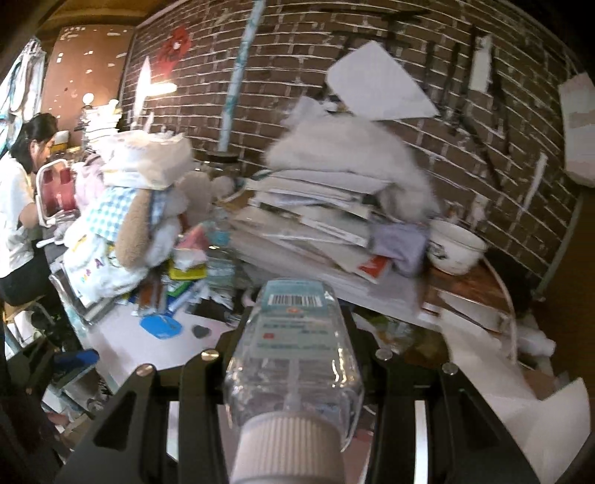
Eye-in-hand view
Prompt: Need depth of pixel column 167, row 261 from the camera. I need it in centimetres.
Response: 39.4 cm.

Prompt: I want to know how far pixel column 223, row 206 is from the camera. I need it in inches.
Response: 19.4 in from the camera.

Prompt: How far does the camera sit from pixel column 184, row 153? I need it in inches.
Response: 11.4 in from the camera.

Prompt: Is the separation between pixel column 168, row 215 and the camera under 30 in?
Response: Yes

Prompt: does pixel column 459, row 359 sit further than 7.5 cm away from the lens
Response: Yes

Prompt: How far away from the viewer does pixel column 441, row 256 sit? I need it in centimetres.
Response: Approximately 31.0 cm.

